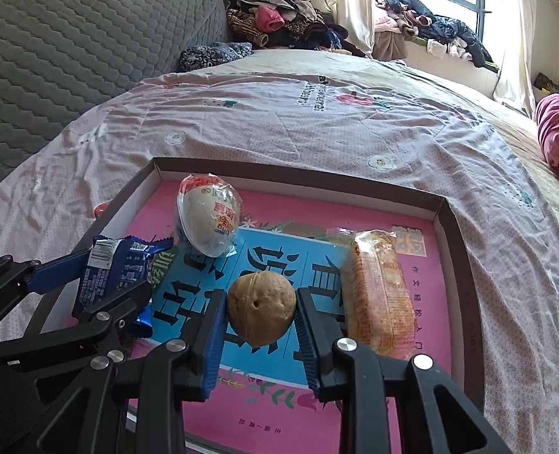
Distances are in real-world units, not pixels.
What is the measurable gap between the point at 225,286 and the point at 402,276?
0.409 feet

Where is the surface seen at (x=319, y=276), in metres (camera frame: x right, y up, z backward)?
(0.030, -0.036, -0.189)

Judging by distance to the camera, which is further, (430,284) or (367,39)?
(367,39)

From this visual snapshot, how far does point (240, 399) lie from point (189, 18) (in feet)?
4.36

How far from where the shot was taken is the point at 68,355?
0.237 ft

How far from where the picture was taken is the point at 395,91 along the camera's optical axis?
1.782ft

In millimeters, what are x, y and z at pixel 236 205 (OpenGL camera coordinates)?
(-32, 16, -191)

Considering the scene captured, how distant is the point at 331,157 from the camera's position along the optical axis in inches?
11.45

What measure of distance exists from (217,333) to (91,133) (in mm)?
518

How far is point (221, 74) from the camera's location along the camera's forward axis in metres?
0.58

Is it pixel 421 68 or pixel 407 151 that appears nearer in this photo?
pixel 407 151

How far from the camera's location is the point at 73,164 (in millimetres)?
313

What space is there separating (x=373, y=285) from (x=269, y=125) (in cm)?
27.8

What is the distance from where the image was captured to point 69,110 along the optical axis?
1.556 feet

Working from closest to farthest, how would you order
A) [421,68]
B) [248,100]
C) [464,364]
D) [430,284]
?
[464,364]
[430,284]
[248,100]
[421,68]

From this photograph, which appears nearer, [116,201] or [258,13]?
[116,201]

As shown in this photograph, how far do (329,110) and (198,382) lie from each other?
17.24 inches

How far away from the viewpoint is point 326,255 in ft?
0.66

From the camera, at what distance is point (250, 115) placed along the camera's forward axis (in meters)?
0.38

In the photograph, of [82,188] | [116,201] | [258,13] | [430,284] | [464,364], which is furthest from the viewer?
[258,13]

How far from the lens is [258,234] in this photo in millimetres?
215

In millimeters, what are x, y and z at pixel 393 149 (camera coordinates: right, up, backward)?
(151, 101, -306)

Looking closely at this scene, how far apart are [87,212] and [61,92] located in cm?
53.5
